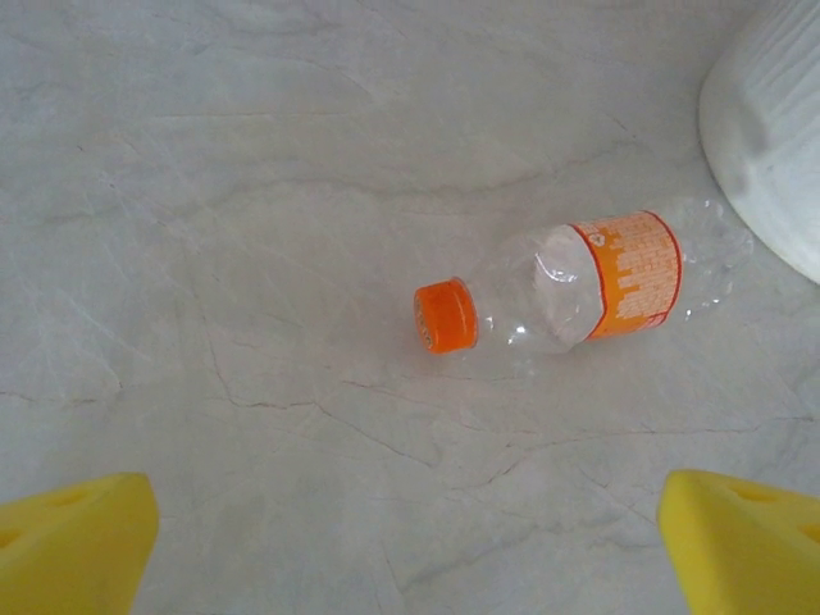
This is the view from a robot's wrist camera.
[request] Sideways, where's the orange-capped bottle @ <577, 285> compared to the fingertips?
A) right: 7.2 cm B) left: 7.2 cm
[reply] A
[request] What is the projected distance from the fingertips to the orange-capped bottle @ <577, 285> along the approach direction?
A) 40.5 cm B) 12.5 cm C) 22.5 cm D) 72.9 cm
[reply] B
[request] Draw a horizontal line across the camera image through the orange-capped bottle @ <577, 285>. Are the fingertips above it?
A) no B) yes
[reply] A
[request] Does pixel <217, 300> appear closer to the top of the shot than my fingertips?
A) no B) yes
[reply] B
